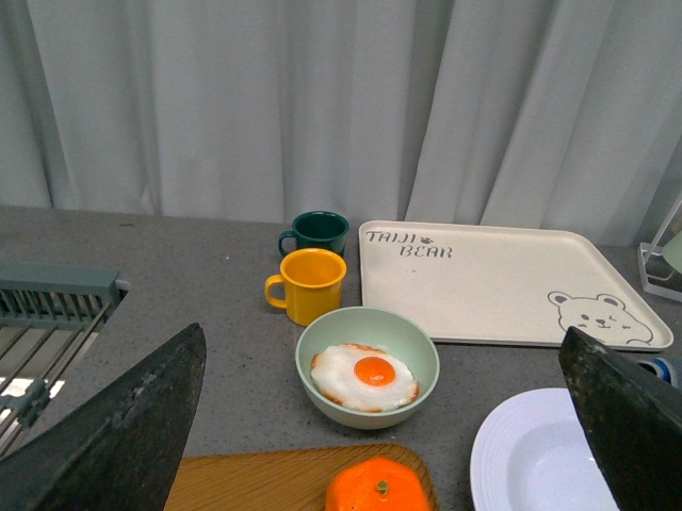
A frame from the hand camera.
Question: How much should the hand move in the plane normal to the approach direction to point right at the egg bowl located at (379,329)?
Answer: 3.3 centimeters to the right and 22.6 centimeters down

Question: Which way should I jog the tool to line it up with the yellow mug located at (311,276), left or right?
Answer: left

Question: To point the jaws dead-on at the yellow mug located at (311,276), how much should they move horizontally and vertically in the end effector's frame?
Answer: 4.5 centimeters to the left and 21.3 centimeters down

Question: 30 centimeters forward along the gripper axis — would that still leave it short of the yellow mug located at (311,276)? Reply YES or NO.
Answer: YES

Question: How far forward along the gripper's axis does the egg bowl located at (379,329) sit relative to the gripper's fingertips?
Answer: 28.2 centimeters

